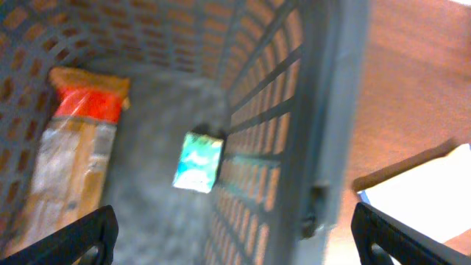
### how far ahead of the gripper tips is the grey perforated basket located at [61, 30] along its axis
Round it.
22 cm

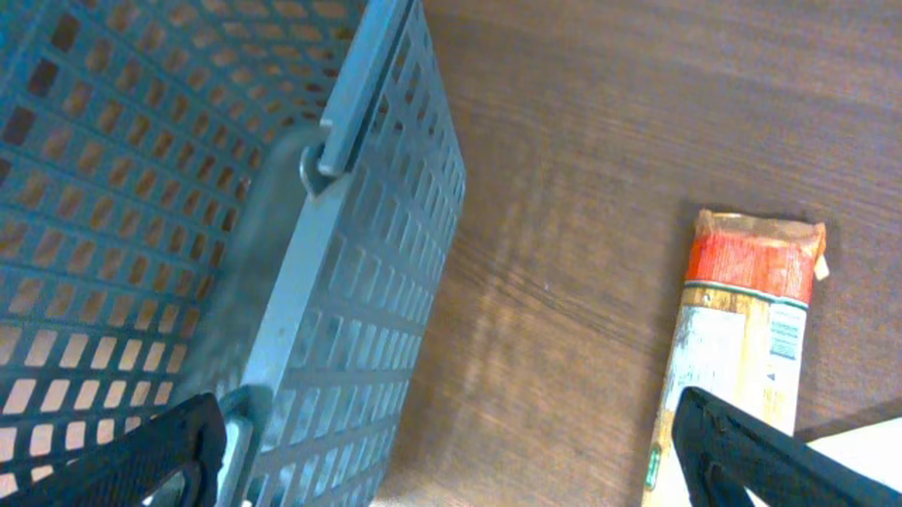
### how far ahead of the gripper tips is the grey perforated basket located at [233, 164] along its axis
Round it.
38 cm

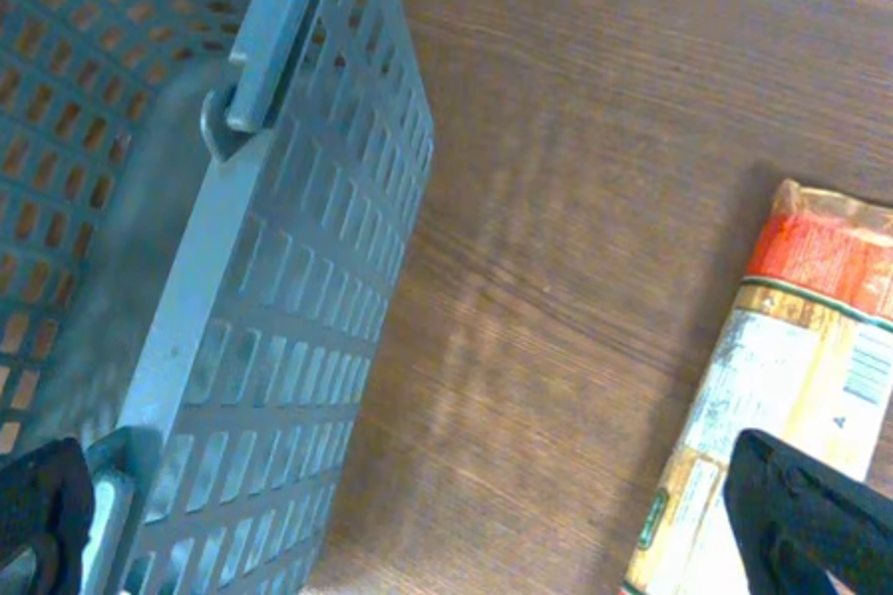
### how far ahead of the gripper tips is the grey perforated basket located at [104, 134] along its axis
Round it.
37 cm

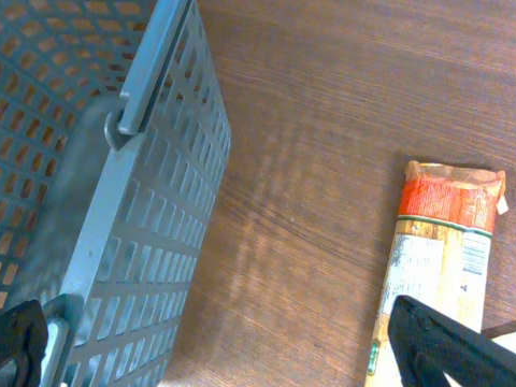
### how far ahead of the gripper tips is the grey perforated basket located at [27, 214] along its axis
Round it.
32 cm

